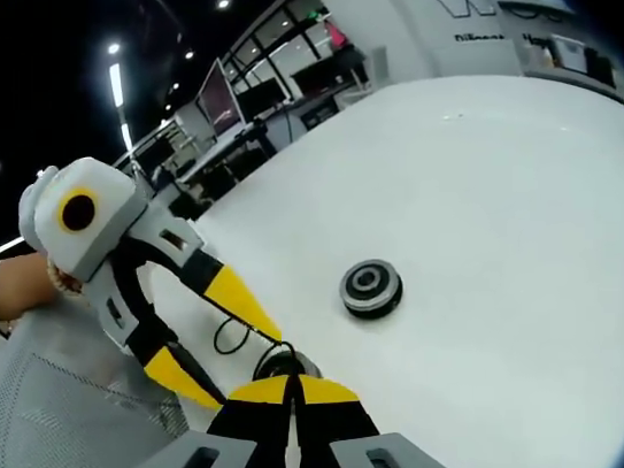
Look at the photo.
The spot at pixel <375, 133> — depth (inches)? 17.7 inches
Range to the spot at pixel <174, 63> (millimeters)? 2794 millimeters
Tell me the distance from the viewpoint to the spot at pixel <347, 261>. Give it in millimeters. 213 millimeters
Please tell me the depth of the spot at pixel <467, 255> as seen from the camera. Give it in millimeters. 158 millimeters
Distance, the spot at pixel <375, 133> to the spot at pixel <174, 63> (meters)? 4.244 meters
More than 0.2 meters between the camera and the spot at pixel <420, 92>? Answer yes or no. yes
